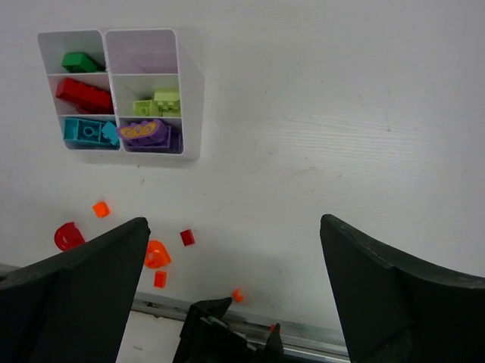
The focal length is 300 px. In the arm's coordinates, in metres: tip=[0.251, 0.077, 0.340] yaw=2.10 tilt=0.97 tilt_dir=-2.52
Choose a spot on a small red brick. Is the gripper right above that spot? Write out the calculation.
Small red brick: at (187, 237)
Where the gripper would land: (272, 214)
Error right in the picture: about -0.133 m
Error up in the picture: about -0.035 m
Picture right, in the arm's axes = (cos(yaw), sin(yaw)) = (cos(2.10), sin(2.10)) = (-0.505, 0.863)
Picture up, in the arm's axes = (-sin(yaw), cos(yaw)) = (-0.863, -0.505)
Move = error right * picture right + error up * picture up = -0.133 * (-0.505, 0.863) + (-0.035) * (-0.863, -0.505) = (0.097, -0.097) m
New position = tip + move = (0.251, 0.077) + (0.097, -0.097) = (0.348, -0.020) m
Distance to move = sqrt(0.097^2 + (-0.097)^2) = 0.137 m
Lined up (within 0.02 m)? 0.137 >= 0.02, so no
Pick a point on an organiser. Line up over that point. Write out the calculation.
Organiser: at (191, 98)
Where the gripper would land: (272, 214)
Error right in the picture: about -0.104 m
Error up in the picture: about 0.164 m
Picture right, in the arm's axes = (cos(yaw), sin(yaw)) = (cos(2.10), sin(2.10)) = (-0.505, 0.863)
Picture up, in the arm's axes = (-sin(yaw), cos(yaw)) = (-0.863, -0.505)
Move = error right * picture right + error up * picture up = -0.104 * (-0.505, 0.863) + 0.164 * (-0.863, -0.505) = (-0.089, -0.173) m
New position = tip + move = (0.251, 0.077) + (-0.089, -0.173) = (0.162, -0.096) m
Distance to move = sqrt((-0.089)^2 + (-0.173)^2) = 0.195 m
Lined up to begin with (within 0.02 m)? 0.195 >= 0.02, so no
